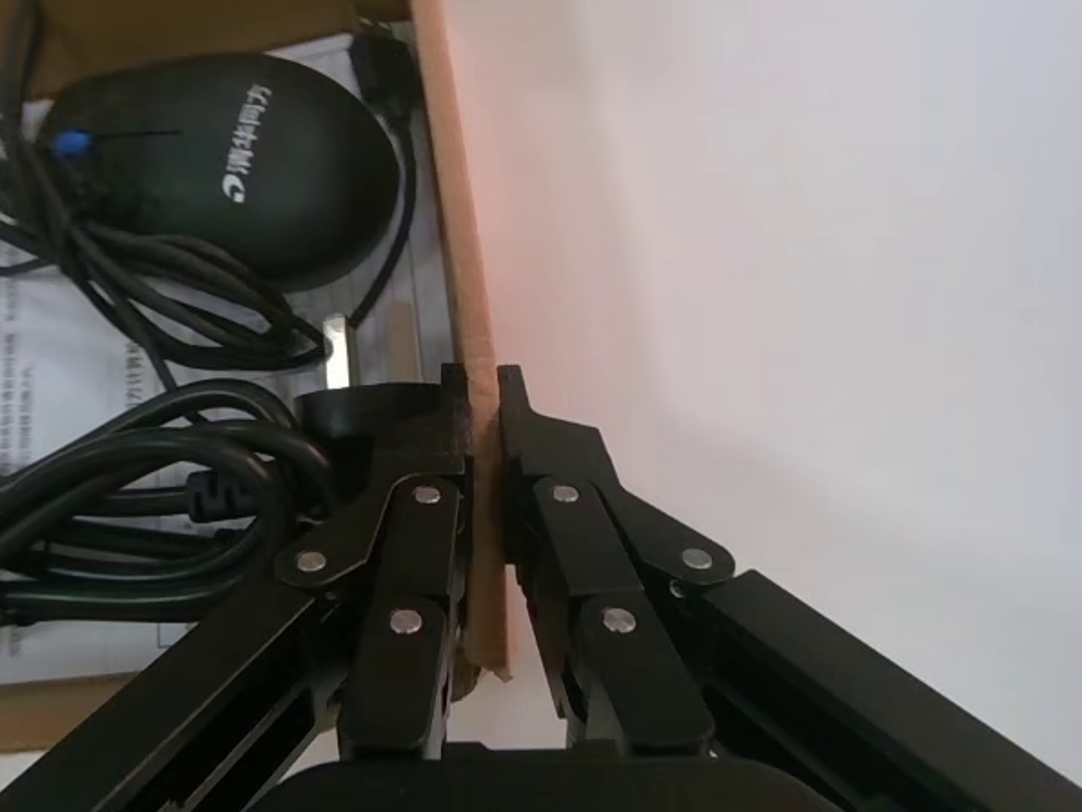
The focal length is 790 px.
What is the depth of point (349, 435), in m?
0.160
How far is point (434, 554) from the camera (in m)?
0.101
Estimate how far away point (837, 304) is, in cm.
19.3
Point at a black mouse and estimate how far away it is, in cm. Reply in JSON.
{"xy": [224, 149], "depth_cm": 18.4}
